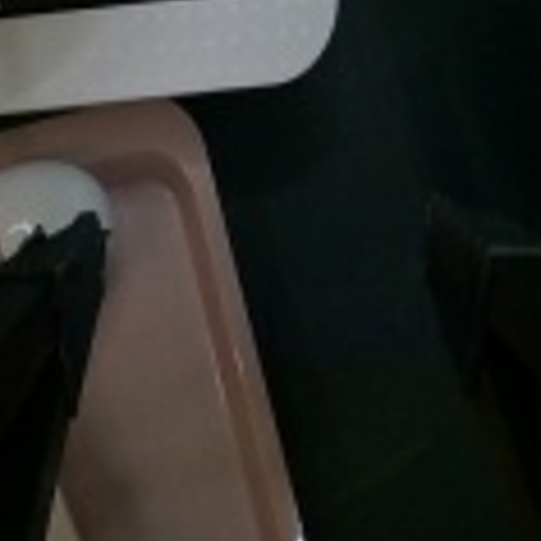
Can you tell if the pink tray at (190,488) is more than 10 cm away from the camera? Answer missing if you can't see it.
Yes.
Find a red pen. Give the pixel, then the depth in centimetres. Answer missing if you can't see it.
missing
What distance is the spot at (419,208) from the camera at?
22.1 cm.
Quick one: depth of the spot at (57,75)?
18.9 cm.
